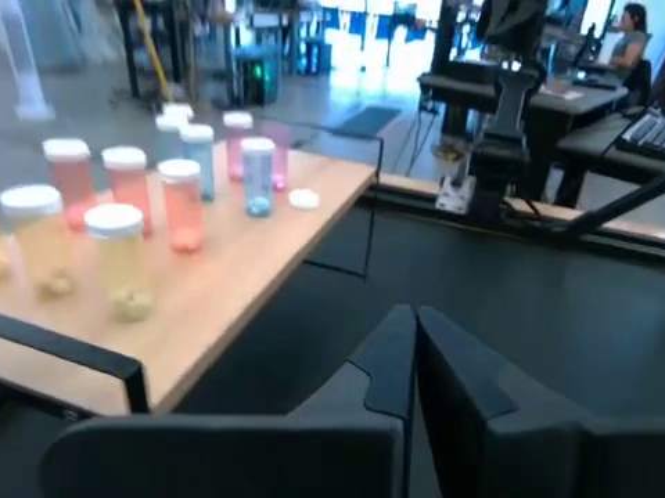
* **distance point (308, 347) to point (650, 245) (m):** 0.599
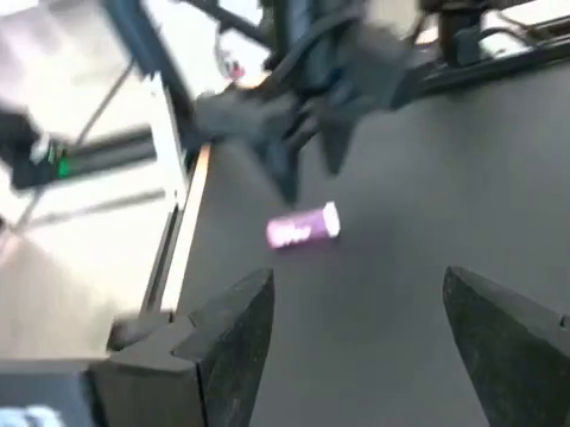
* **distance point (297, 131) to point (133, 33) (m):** 0.288
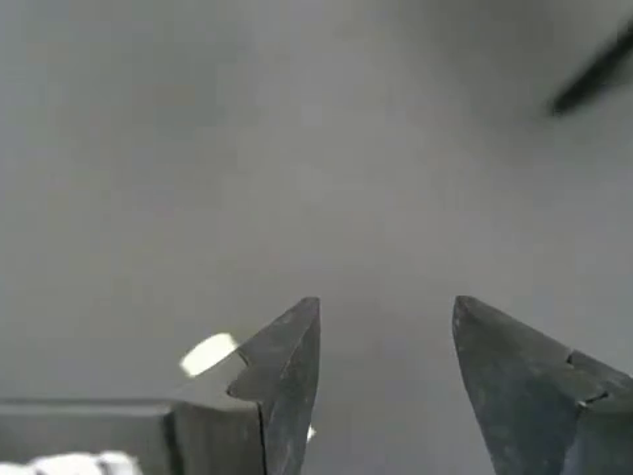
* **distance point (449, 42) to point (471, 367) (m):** 0.212
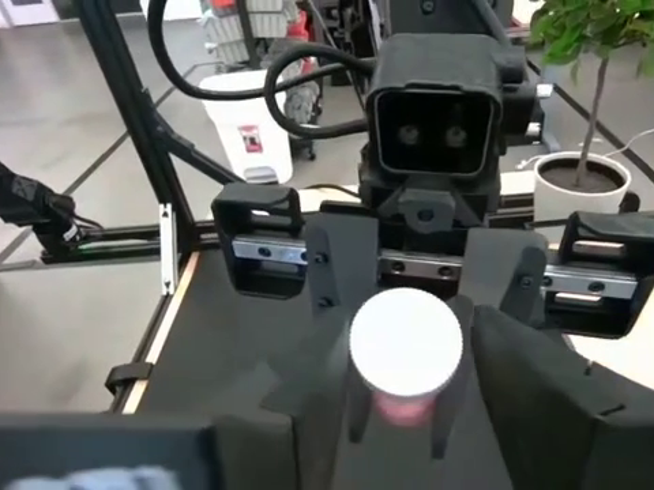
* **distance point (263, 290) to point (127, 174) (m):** 3.066
